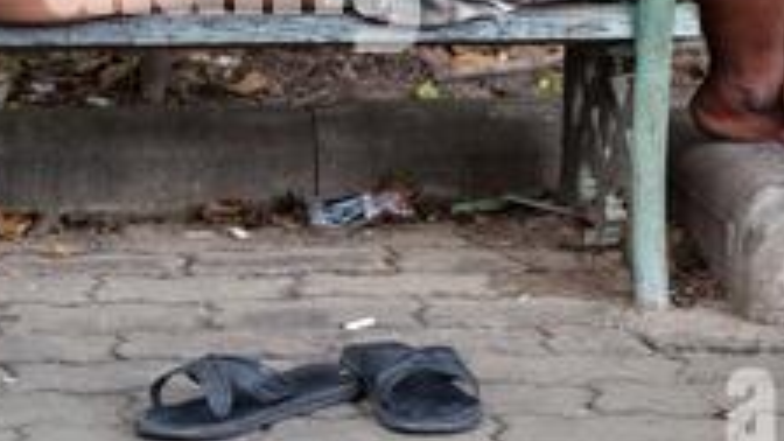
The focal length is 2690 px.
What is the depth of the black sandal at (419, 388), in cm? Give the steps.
Opposite edges: (355, 388), (480, 388)
True span ≈ 18.8 cm
Span in the image = 480 - 355 = 125 px
Depth = focal length × true span / span in the image = 2690 × 18.8 / 125 = 404.6 cm
